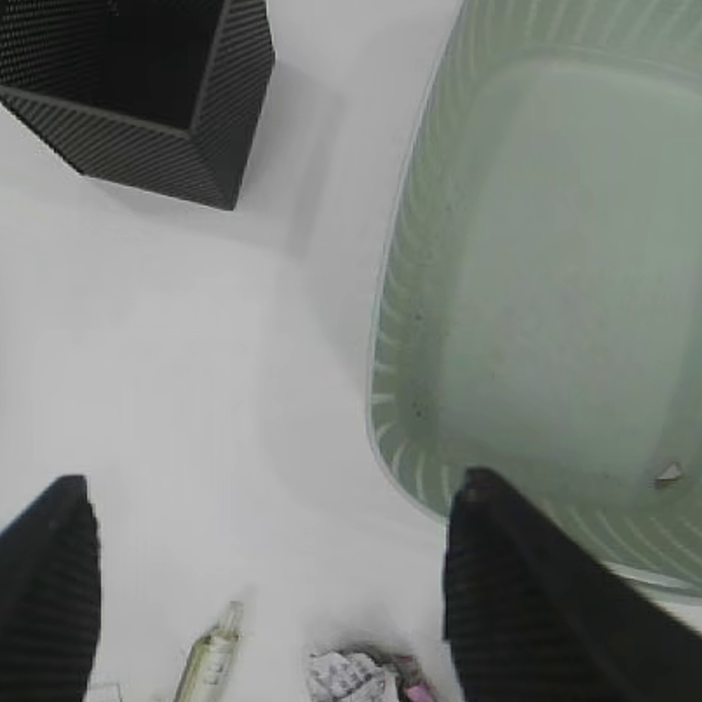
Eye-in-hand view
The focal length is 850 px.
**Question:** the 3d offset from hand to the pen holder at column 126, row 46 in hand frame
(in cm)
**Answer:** 5.5 centimeters to the left, 2.6 centimeters up and 28.9 centimeters forward from the fingertips.

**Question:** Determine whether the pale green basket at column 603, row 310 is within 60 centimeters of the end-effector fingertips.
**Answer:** yep

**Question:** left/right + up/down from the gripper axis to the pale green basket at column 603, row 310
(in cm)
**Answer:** To line the gripper up with the pale green basket at column 603, row 310 in its own frame, it should move 13.9 centimeters to the right and 6.7 centimeters down.

